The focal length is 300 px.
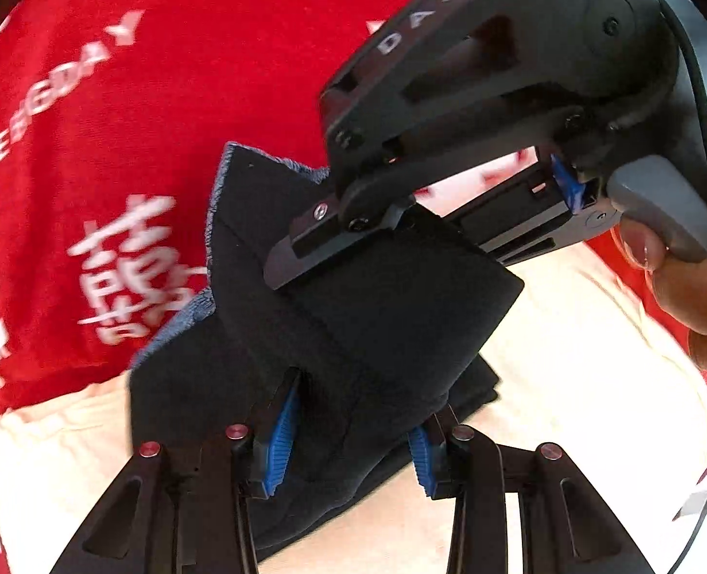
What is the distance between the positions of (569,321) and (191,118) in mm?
437

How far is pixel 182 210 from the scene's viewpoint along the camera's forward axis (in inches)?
9.05

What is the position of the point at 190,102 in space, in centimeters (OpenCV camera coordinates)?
(-13.7, -15.8, 19.2)

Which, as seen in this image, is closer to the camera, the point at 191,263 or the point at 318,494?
the point at 318,494

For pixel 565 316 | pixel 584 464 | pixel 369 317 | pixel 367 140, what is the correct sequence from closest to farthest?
1. pixel 367 140
2. pixel 369 317
3. pixel 584 464
4. pixel 565 316

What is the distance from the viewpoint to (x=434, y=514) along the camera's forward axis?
0.614 ft

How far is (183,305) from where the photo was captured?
283 mm

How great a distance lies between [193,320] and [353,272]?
0.589ft

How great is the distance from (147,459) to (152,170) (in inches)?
9.57

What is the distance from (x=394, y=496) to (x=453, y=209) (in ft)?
1.015

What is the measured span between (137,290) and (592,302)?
52.4 centimetres

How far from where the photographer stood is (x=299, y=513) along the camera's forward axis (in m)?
0.115

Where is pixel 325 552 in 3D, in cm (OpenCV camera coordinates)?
(-2.3, 21.6, 17.2)

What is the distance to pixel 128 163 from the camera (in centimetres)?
19.5

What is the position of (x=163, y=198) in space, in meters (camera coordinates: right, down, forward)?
(-0.168, -0.080, 0.219)

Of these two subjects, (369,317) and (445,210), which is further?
(445,210)

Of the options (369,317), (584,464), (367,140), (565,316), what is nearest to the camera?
(367,140)

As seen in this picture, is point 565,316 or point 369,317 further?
point 565,316

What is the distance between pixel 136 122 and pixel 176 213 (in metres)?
0.097

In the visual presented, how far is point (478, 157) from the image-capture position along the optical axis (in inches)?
2.49

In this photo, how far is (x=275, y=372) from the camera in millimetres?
128

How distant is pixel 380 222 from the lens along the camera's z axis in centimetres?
8.7

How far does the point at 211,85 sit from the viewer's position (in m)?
0.191
